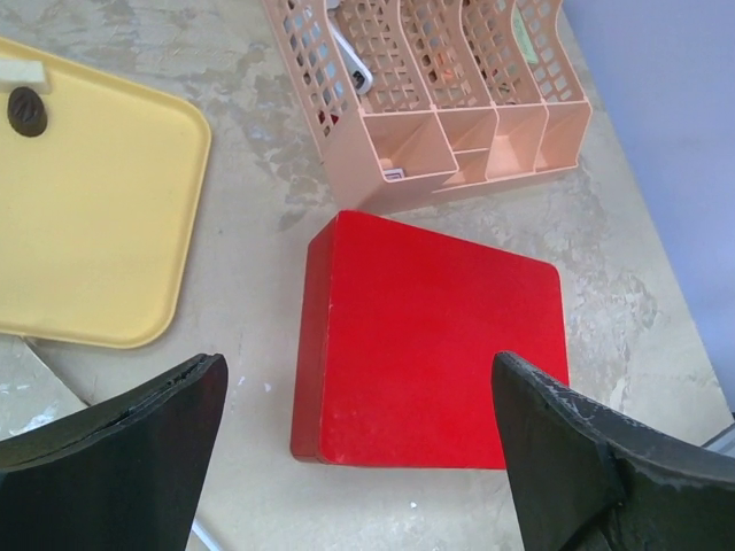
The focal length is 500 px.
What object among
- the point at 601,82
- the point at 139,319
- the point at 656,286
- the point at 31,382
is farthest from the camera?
the point at 601,82

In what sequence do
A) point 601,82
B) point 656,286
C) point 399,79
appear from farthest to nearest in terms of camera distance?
point 601,82
point 656,286
point 399,79

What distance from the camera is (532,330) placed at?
1.499 ft

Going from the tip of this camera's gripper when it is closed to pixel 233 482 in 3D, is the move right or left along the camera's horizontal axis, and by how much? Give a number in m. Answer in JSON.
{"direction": "left", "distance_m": 0.097}

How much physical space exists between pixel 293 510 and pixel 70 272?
244mm

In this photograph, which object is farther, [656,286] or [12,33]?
[656,286]

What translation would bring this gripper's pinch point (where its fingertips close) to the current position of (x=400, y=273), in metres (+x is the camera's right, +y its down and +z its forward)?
(0.030, -0.028, 0.261)

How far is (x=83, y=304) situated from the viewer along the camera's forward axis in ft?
1.183

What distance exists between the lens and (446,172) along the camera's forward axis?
0.442 meters

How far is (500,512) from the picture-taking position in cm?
46.2

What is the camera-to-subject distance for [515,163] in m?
0.584

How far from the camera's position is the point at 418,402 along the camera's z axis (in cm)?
37.9

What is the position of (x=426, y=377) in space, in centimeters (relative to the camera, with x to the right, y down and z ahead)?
(4.7, 8.1, 39.0)

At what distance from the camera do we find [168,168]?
41.9cm

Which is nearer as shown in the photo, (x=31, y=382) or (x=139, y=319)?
(x=31, y=382)

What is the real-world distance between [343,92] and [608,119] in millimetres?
518

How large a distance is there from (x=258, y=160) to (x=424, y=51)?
25.6cm

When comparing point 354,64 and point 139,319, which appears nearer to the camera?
point 139,319

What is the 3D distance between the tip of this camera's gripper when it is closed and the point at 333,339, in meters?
0.219

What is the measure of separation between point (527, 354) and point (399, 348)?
0.135m

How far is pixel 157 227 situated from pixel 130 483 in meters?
0.341

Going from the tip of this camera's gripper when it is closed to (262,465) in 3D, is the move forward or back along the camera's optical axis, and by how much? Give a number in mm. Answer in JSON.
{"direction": "forward", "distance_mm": 235}

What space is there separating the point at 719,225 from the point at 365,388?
1.958 feet

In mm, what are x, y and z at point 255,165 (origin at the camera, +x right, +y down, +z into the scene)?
(-103, -101, 460)

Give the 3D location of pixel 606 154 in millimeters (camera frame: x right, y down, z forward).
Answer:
(358, -181, 723)

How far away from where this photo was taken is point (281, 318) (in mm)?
426

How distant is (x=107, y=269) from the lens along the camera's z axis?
0.375 m
